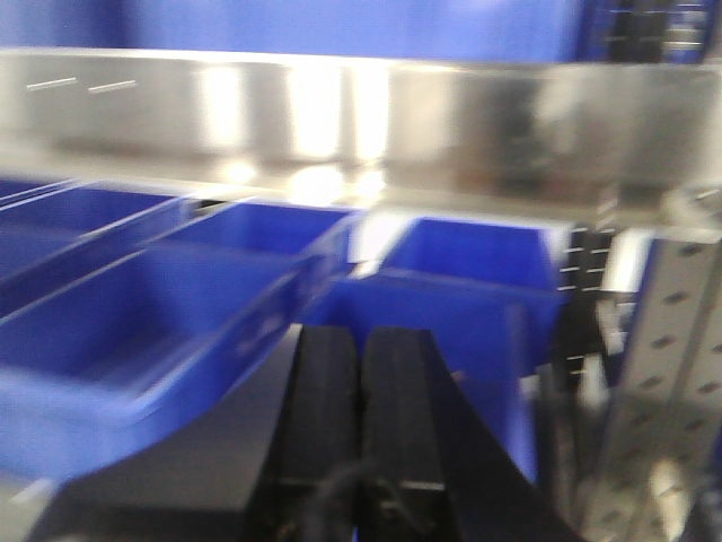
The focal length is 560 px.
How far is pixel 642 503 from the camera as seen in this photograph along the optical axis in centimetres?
61.5

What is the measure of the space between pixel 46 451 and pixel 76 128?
1.602 ft

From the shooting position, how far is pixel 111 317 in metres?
1.02

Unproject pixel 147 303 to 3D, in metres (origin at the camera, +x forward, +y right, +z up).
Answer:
(1.087, -0.391, -0.111)

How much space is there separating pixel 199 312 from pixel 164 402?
403 mm

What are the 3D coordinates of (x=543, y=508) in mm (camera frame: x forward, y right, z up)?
(67, 23, -32)

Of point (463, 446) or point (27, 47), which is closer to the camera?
point (463, 446)

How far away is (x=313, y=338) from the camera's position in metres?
0.11

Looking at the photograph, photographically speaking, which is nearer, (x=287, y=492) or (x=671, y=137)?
(x=287, y=492)

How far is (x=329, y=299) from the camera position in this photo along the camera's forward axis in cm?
104.0

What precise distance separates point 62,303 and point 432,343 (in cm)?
95.5

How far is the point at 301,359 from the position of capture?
106mm

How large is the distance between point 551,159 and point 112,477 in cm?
34.2

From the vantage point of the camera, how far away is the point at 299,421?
8.7cm

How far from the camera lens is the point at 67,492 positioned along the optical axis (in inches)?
2.23

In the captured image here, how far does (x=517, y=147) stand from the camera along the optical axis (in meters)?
0.36

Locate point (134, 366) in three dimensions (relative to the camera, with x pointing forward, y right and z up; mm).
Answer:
(1015, -386, -218)

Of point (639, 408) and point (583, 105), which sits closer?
point (583, 105)

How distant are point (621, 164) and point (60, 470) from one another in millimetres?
760

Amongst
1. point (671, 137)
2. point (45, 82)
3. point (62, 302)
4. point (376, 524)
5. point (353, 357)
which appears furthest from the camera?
point (62, 302)

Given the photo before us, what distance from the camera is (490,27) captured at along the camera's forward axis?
40.8cm

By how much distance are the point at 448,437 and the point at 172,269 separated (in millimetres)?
1044

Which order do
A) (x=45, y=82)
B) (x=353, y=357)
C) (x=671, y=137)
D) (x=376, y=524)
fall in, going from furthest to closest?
(x=45, y=82) > (x=671, y=137) > (x=353, y=357) > (x=376, y=524)
